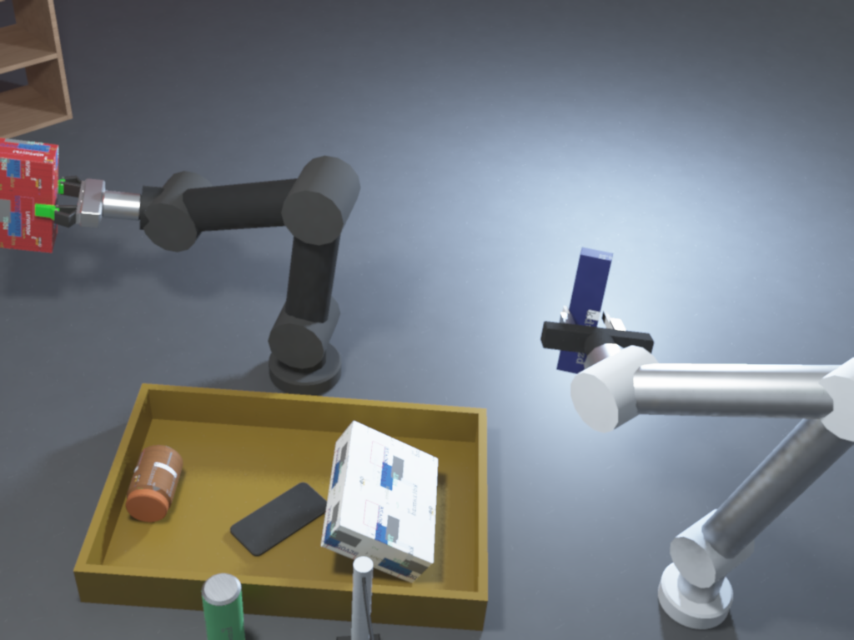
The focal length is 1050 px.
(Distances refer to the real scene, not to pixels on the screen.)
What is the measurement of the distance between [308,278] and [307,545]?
445 millimetres

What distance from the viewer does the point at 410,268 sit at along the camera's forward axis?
2.26 metres

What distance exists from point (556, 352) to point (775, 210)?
81.2cm

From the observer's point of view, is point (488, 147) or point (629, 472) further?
point (488, 147)

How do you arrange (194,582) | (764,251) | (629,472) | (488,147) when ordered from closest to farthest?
(194,582) → (629,472) → (764,251) → (488,147)

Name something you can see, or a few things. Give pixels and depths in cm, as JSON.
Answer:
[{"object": "jar", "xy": [153, 483], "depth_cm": 165.8}, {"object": "can", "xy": [223, 607], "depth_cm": 142.9}]

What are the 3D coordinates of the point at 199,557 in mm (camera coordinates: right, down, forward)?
(-353, 370, 1638)

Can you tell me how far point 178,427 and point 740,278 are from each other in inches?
49.06

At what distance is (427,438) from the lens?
73.51 inches

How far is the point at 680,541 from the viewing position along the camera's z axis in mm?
1537

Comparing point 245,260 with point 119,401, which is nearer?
point 119,401

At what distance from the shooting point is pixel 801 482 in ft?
4.40

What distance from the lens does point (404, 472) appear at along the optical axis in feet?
5.55

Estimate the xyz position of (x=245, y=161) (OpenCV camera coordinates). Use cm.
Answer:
(-44.0, -38.6, 255.7)

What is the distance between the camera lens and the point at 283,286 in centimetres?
218.6

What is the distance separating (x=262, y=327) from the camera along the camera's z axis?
81.84 inches

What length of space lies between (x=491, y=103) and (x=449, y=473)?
53.85 inches

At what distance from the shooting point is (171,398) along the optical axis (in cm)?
183.0
